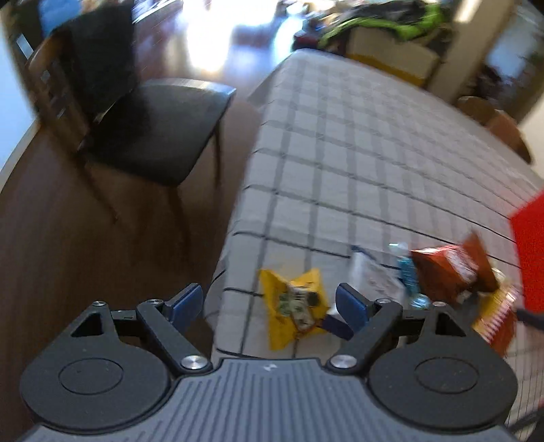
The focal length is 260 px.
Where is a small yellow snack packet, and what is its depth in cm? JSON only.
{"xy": [297, 306], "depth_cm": 16.6}
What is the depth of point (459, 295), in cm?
17.2
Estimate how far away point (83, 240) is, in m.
0.877
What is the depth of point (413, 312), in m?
0.085
